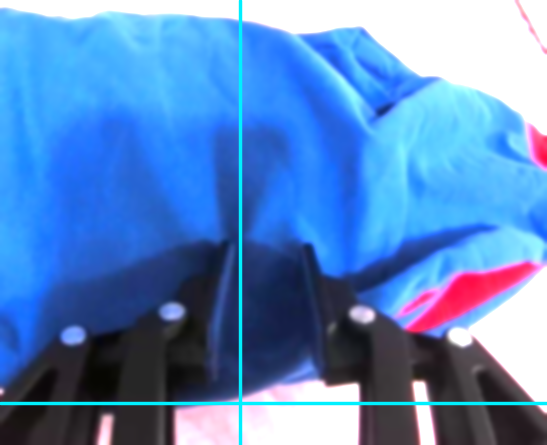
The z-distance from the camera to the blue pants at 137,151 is 10.7 centimeters.
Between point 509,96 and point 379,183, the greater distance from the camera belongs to point 509,96.
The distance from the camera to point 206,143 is 11.7 centimeters.
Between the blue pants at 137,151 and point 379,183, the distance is 9.4 centimeters.
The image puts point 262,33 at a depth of 12.4 centimeters.
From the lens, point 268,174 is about 12.2 centimeters away.
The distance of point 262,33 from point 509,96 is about 31.4 centimeters.
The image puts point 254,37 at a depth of 12.3 centimeters.
